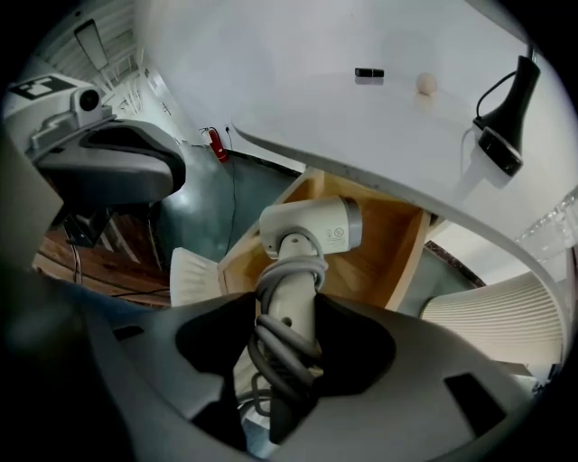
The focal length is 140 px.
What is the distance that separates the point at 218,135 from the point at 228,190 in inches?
32.66

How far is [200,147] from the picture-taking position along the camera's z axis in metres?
2.400

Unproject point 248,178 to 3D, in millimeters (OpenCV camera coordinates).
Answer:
(-441, -548, 1427)

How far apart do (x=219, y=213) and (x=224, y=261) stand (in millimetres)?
1242

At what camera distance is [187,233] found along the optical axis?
122.7cm

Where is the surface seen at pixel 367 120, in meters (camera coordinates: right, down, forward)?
(0.059, -0.081, 0.078)

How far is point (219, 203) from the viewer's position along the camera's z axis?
52.83 inches

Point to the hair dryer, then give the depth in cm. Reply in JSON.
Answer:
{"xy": [307, 229], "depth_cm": 13.0}

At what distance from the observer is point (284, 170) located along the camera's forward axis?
1278 millimetres

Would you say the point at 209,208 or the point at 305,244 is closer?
the point at 305,244

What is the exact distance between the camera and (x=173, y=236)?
123.5cm

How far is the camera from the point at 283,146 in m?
0.075

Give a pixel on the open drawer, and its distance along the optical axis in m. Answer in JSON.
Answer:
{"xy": [384, 256], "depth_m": 0.240}

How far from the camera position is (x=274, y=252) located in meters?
0.139

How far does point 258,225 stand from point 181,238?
4.775ft

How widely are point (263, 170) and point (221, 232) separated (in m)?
0.793

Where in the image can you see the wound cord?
[280, 353]

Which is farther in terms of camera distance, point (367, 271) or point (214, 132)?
point (214, 132)

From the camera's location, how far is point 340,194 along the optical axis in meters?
0.298

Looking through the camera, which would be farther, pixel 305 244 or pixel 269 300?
pixel 305 244
